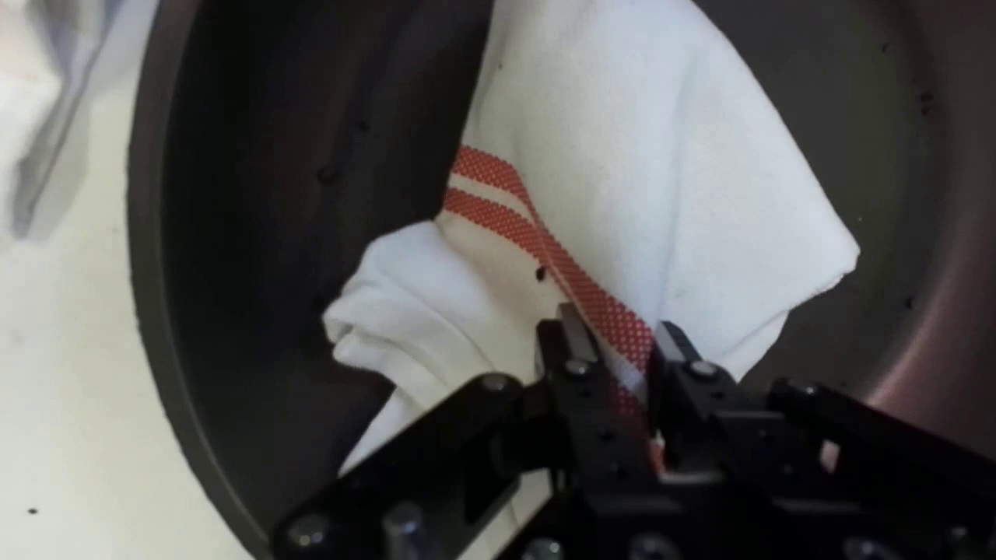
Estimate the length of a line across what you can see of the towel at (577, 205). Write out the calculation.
True span ≈ 12.7 cm
Edge pixels: (371, 243), (807, 164)
Span in pixels = √((807 − 371)² + (243 − 164)²) = 443 px
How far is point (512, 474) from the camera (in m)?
0.123
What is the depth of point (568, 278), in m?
0.148
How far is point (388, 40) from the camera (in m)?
0.175
